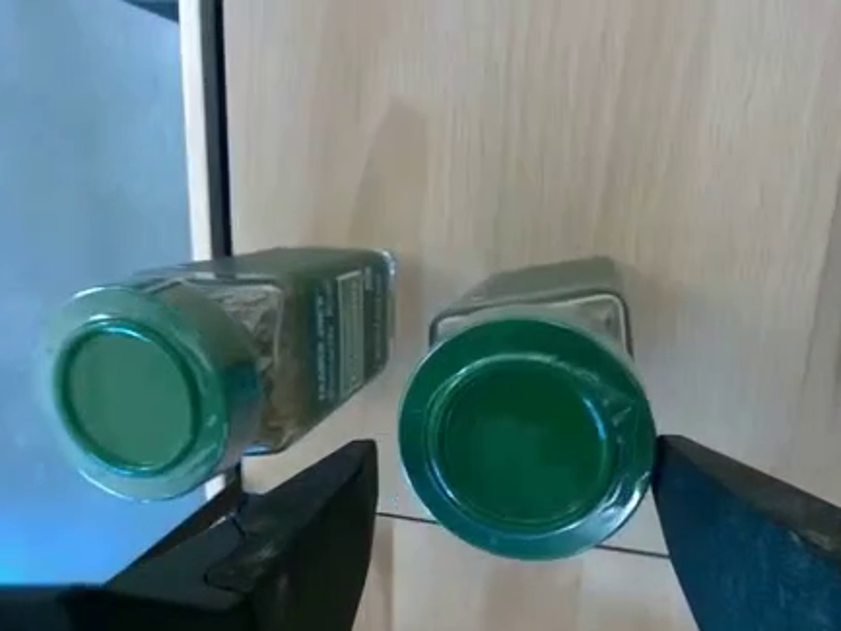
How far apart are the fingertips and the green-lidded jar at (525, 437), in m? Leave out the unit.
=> 0.007
